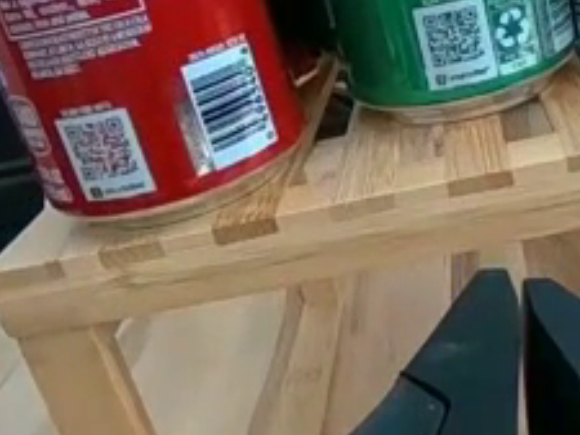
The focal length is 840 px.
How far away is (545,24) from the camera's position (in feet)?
0.665

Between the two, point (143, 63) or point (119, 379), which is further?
point (119, 379)

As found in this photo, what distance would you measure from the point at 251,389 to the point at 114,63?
288mm

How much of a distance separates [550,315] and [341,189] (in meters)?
0.112

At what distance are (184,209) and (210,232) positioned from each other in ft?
0.038

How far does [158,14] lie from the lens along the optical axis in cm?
18.1

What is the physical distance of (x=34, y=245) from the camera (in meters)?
0.216

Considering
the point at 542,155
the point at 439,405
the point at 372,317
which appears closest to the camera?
the point at 439,405

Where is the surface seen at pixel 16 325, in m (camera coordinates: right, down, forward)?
(-0.062, 0.025, 0.214)

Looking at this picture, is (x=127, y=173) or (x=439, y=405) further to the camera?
(x=127, y=173)

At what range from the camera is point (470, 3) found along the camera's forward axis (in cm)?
19.5

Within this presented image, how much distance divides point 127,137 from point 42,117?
0.019 m

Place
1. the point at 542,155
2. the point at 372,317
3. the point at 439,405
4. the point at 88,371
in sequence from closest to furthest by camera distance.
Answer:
the point at 439,405 → the point at 542,155 → the point at 88,371 → the point at 372,317

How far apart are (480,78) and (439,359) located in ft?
0.454

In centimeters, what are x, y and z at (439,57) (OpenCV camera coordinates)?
(3.7, -4.0, 20.2)

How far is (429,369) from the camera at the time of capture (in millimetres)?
76

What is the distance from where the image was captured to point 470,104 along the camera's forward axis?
0.207 m

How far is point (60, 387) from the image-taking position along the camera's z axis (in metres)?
0.221

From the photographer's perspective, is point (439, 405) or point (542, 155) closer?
point (439, 405)

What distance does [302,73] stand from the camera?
0.244 meters

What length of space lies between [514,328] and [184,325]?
45.1 centimetres

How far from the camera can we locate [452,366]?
0.248 feet

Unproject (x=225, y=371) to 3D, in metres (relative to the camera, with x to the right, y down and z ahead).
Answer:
(-0.031, 0.082, 0.465)
